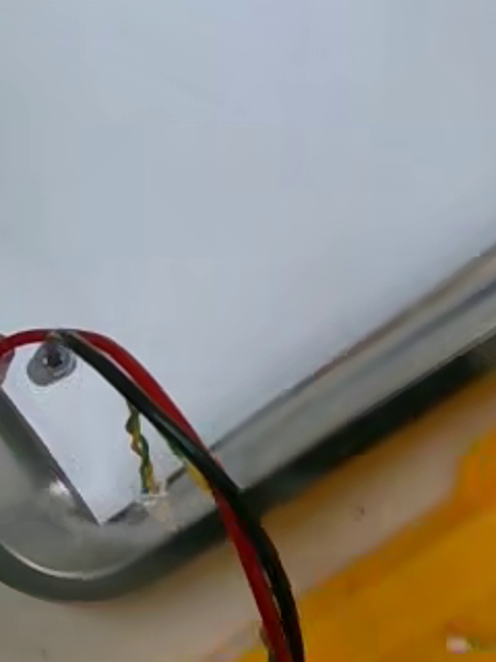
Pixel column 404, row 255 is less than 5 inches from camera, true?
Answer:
no
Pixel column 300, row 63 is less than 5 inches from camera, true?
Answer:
no
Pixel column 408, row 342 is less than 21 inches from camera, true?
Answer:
yes
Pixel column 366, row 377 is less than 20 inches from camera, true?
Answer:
yes
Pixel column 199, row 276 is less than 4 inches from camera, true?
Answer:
no
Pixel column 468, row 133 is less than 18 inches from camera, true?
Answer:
yes
